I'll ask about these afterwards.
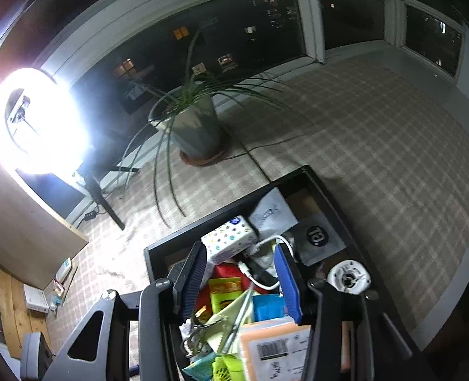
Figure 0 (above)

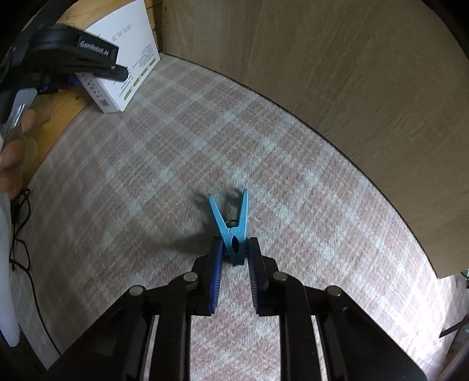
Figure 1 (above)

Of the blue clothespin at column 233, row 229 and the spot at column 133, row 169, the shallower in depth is the blue clothespin at column 233, row 229.
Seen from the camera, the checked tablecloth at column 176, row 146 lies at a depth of 14.7 centimetres.
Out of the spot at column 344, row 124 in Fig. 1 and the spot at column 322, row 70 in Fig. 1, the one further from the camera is the spot at column 344, row 124 in Fig. 1.
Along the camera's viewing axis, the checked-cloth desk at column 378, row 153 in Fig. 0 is 31.7 centimetres out.
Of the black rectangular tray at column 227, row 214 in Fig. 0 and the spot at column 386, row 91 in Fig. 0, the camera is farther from the spot at column 386, row 91 in Fig. 0.
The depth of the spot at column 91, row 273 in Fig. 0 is 38.5 centimetres.
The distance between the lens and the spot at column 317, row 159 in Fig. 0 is 35.6 centimetres.
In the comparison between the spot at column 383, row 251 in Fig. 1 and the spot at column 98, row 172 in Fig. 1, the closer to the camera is the spot at column 383, row 251 in Fig. 1.
